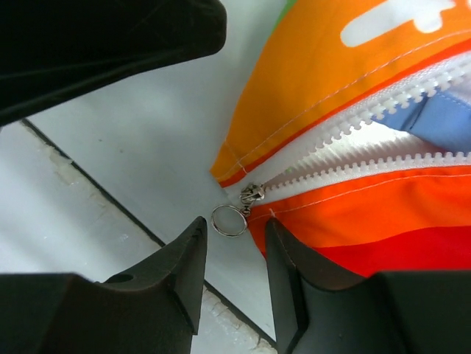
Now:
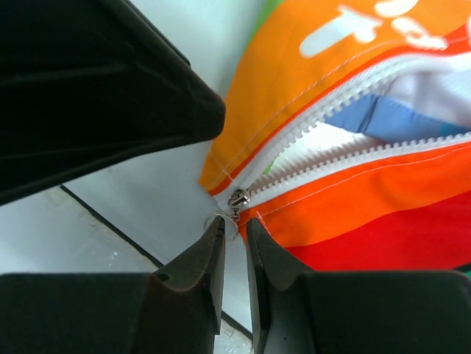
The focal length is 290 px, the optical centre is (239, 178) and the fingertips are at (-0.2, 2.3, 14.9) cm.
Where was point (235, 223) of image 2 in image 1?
[244, 218]
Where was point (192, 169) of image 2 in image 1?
[204, 158]
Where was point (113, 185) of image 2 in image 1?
[123, 164]
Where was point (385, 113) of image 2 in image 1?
[439, 109]
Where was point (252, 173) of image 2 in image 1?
[270, 170]
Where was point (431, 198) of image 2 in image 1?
out of view
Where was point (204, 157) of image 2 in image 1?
[218, 146]
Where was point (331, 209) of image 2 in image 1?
[353, 216]
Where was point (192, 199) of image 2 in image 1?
[201, 188]
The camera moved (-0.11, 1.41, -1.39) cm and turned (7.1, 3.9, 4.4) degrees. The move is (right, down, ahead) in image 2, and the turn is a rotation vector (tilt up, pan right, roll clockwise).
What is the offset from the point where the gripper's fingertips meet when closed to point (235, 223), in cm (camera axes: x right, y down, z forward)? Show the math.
Same point in image 1: (244, 218)
Lens distortion: small
With the camera's turn undone = (244, 218) rotated by (-7.1, -3.9, -4.4) degrees = (229, 256)
Disparity in y = 256 - 223 = 33 px
Pixels from centre = 256 - 178 = 78 px
Depth = (focal length × move down - pixels from centre × move ahead) / disparity = (290 × 1.41 - 78 × (-1.39)) / 33 = (408.9 - (-108.42)) / 33 = 517.32 / 33 = 15.7 cm
Right of the camera = (x - centre x) × depth / focal length = (235 - 239) × 15.7 / 290 = -0.2 cm
Down from the camera = (y - centre y) × depth / focal length = (223 - 178) × 15.7 / 290 = 2.4 cm
Offset = (right, down, depth) - fingertips = (-0.2, 2.4, 15.7) - (-0.2, 2.3, 14.9) = (0.0, 0.1, 0.8) cm
Between the fingers? maybe
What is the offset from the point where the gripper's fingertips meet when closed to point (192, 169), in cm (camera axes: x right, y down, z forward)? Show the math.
Same point in image 1: (204, 158)
Lens distortion: small
With the camera's turn undone = (204, 158) rotated by (-7.1, -3.9, -4.4) degrees = (184, 197)
Disparity in y = 197 - 169 = 28 px
Pixels from centre = 197 - 178 = 19 px
Depth = (focal length × move down - pixels from centre × move ahead) / disparity = (290 × 1.41 - 19 × (-1.39)) / 28 = (408.9 - (-26.41)) / 28 = 435.31 / 28 = 15.5 cm
Right of the camera = (x - centre x) × depth / focal length = (192 - 239) × 15.5 / 290 = -2.5 cm
Down from the camera = (y - centre y) × depth / focal length = (169 - 178) × 15.5 / 290 = -0.5 cm
Offset = (right, down, depth) - fingertips = (-2.5, -0.5, 15.5) - (-0.2, 2.3, 14.9) = (-2.3, -2.8, 0.6) cm
Between the fingers? no
